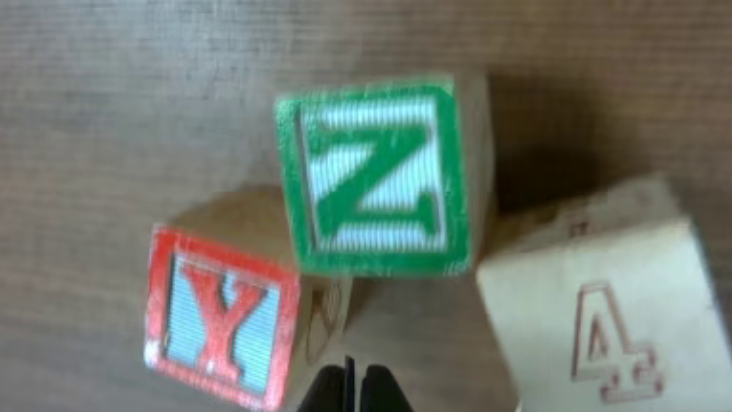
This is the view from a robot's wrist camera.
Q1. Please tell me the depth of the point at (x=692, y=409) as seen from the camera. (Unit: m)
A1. 0.089m.

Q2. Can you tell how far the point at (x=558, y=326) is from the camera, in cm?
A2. 9.2cm.

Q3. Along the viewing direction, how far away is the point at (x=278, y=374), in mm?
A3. 111mm.

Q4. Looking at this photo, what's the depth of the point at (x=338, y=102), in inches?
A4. 3.7in.

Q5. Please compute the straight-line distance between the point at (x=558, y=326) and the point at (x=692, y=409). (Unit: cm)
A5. 2.1cm.

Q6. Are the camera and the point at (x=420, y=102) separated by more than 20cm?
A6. No.

